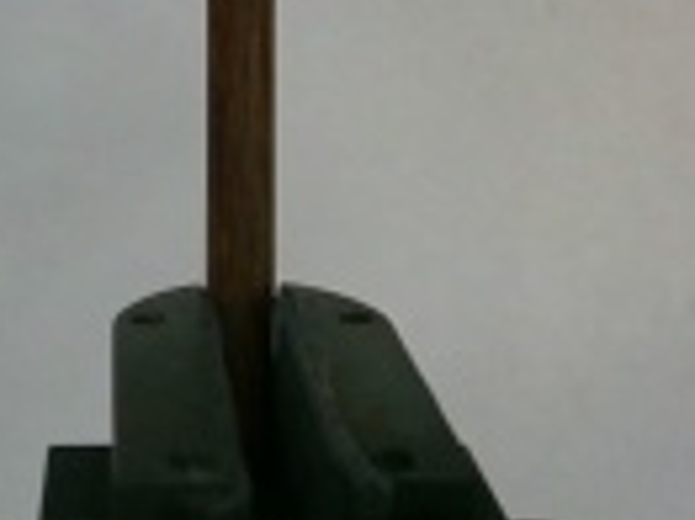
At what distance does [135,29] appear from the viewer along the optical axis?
0.618ft

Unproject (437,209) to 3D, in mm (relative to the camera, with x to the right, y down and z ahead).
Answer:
(14, -8, 197)

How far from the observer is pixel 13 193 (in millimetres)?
179

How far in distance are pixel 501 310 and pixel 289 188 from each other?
40 mm

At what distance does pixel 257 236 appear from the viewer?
0.09m

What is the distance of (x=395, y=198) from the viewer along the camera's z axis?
0.640 ft

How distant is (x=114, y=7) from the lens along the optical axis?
0.19 m

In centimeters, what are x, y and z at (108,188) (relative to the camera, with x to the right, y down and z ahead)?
(-3.9, -1.2, 18.3)

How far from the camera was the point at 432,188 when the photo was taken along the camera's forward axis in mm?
197

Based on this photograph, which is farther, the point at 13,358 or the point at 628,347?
the point at 628,347

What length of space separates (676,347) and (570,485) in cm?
3.0

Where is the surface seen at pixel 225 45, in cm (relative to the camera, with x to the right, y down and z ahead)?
(-1.0, -1.7, 9.2)

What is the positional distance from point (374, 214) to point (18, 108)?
0.199 feet

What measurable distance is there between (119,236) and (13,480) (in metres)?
0.04

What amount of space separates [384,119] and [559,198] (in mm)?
32

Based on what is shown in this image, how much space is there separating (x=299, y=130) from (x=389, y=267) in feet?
0.09

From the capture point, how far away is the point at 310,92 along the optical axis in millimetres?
194

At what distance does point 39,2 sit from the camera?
185 mm

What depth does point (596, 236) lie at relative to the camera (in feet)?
0.67
